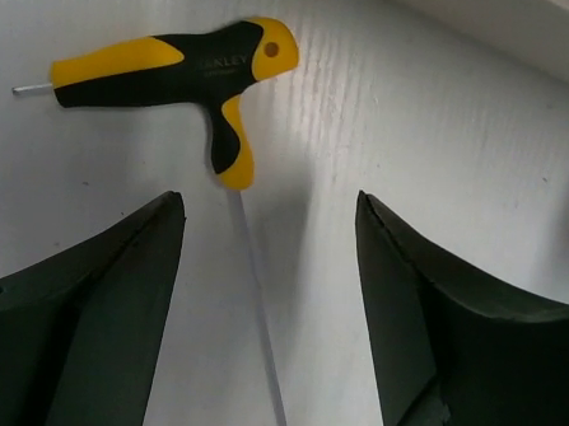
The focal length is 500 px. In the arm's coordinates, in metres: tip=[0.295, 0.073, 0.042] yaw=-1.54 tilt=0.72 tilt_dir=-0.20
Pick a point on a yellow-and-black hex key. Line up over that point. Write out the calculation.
Yellow-and-black hex key: pixel (204, 70)
Spot straight below the gripper: (255, 182)
Offset right in the picture ≈ -0.017 m
Offset up in the picture ≈ 0.039 m
Picture right, in the arm's axes = (cos(yaw), sin(yaw)) = (cos(-1.54), sin(-1.54)) = (0.031, -1.000)
Picture up, in the arm's axes = (-sin(yaw), cos(yaw)) = (1.000, 0.031)
Move = offset right · picture right + offset up · picture up = -0.017 · (0.031, -1.000) + 0.039 · (1.000, 0.031) = (0.038, 0.018) m
Goal = tip + move = (0.295, 0.073) + (0.038, 0.018) = (0.333, 0.091) m
Distance to move = √(0.038² + 0.018²) = 0.042 m
Lined up before moving (within 0.02 m)? 0.042 ≥ 0.02, so no
